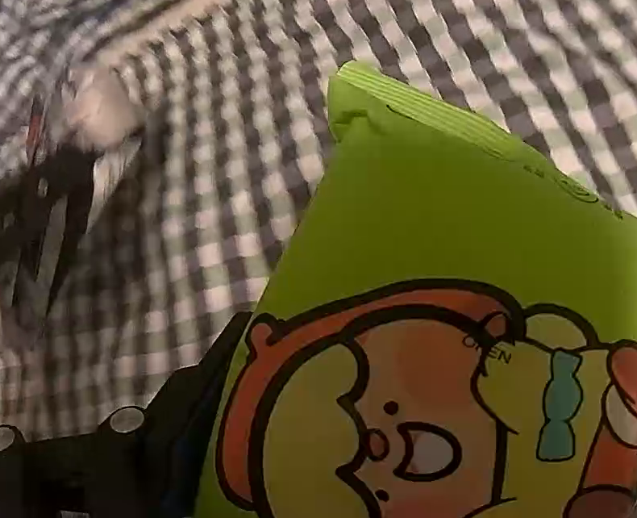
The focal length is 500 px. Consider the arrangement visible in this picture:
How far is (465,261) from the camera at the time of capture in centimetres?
8.0

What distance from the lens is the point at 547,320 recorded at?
0.073 m

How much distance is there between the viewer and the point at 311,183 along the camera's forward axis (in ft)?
0.682

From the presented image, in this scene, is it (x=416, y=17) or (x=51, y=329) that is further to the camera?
(x=51, y=329)

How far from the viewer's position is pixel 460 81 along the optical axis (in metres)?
0.192

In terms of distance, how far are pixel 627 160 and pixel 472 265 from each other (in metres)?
0.122

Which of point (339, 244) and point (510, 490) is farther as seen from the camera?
point (339, 244)

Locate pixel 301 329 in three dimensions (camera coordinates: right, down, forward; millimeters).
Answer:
(-3, 12, 83)

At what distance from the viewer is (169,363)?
208 millimetres

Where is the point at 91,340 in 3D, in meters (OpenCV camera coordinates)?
(-0.120, 0.045, 0.238)

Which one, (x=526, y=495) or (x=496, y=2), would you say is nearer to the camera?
(x=526, y=495)

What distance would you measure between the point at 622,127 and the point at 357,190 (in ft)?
0.432

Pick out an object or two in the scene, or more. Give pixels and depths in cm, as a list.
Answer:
- green snack bag (453, 369): 7.4 cm

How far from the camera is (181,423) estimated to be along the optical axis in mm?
83

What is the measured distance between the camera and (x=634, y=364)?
0.068 metres

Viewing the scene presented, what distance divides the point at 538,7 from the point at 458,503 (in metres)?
0.215

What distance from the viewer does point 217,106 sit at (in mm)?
258
